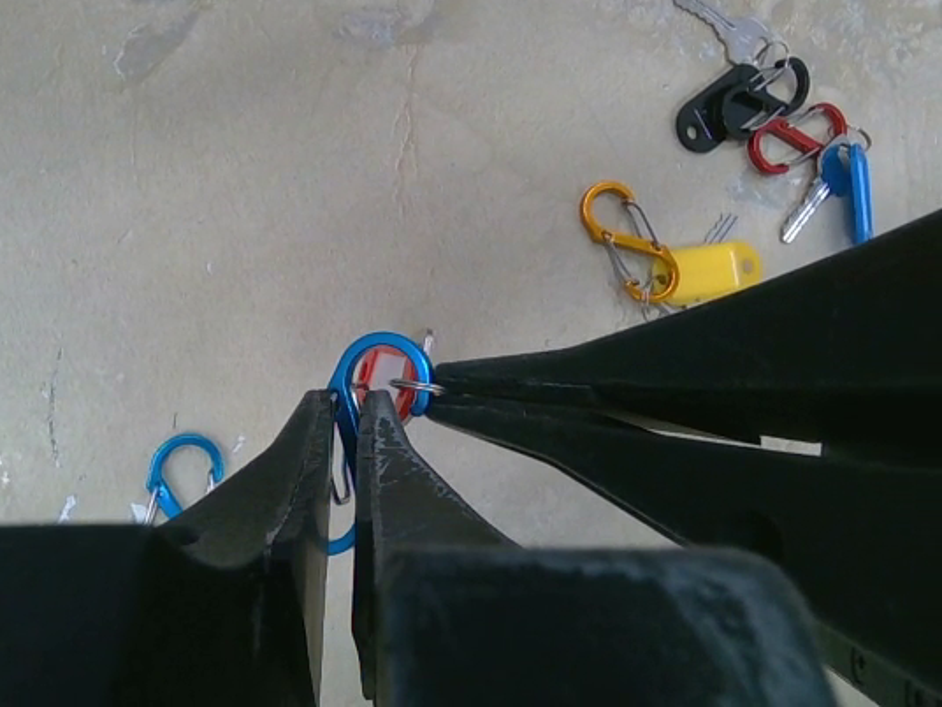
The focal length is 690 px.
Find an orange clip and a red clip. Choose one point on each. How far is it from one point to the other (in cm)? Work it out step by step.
Orange clip: at (615, 241), depth ≈ 26.1 cm
Red clip: at (779, 127), depth ≈ 28.3 cm
Offset across the image ≈ 9.1 cm
Depth offset = 28.3 - 26.1 = 2.2 cm
Straight-line distance = sqrt(offset across the image^2 + depth offset^2) = sqrt(9.1^2 + 2.2^2) = 9.4 cm
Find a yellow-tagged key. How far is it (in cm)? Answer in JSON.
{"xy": [724, 268], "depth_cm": 26.9}
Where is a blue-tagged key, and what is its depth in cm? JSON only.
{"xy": [846, 174], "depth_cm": 29.0}
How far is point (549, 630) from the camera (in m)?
0.030
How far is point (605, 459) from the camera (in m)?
0.107
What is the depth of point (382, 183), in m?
0.245
